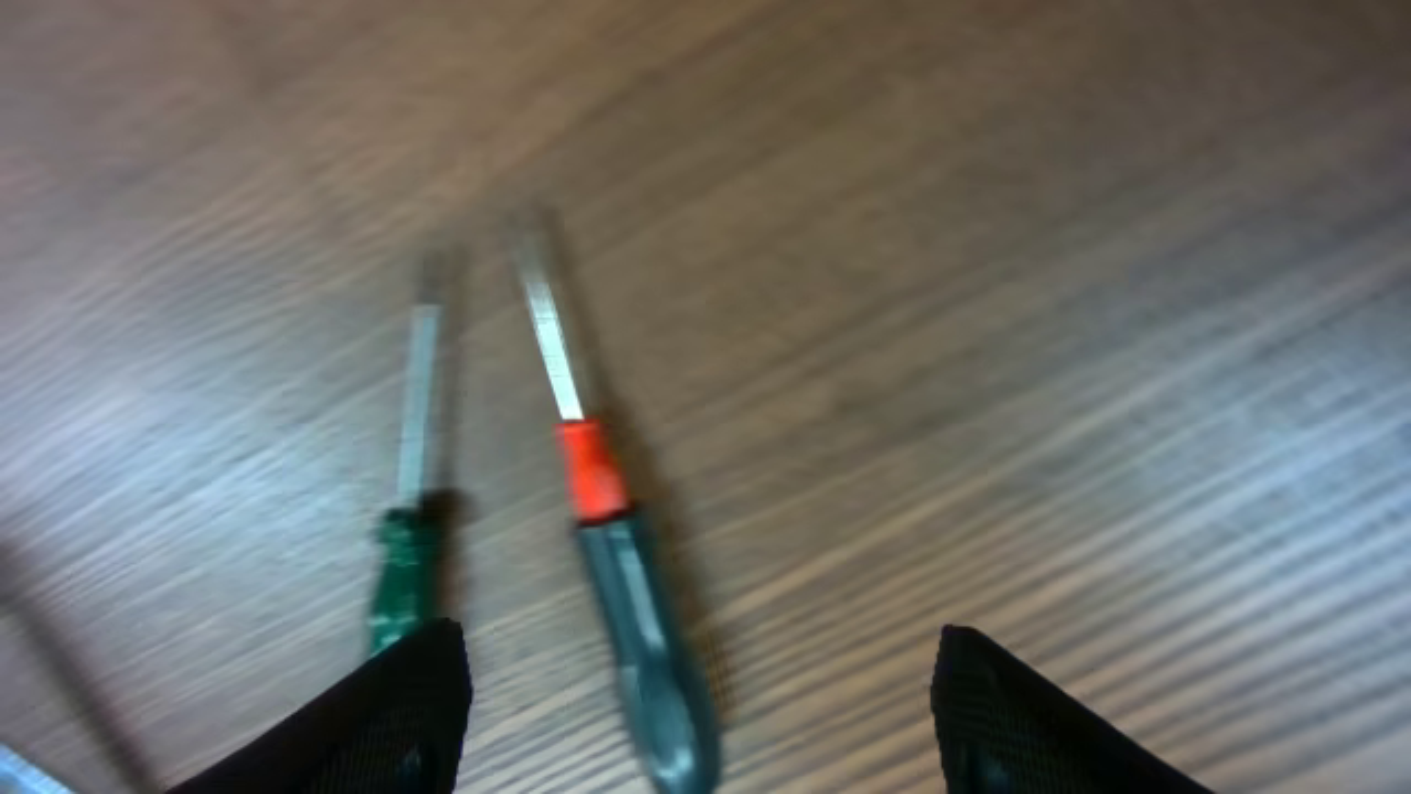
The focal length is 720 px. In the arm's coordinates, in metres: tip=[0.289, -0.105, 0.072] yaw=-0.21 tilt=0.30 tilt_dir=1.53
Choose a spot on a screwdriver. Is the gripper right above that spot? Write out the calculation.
Screwdriver: at (664, 691)
Going straight down, the gripper lands at: (718, 488)
Offset right in the picture ≈ -0.011 m
Offset up in the picture ≈ -0.043 m
Picture right, in the arm's axes = (cos(yaw), sin(yaw)) = (cos(-0.21), sin(-0.21)) = (0.978, -0.208)
Picture up, in the arm's axes = (-sin(yaw), cos(yaw)) = (0.208, 0.978)
Move = offset right · picture right + offset up · picture up = -0.011 · (0.978, -0.208) + (-0.043) · (0.208, 0.978) = (-0.020, -0.040) m
Goal = tip + move = (0.289, -0.105) + (-0.020, -0.040) = (0.269, -0.145) m
Distance to move = √((-0.020)² + (-0.040)²) = 0.045 m
Lined up (within 0.02 m)? 0.045 ≥ 0.02, so no
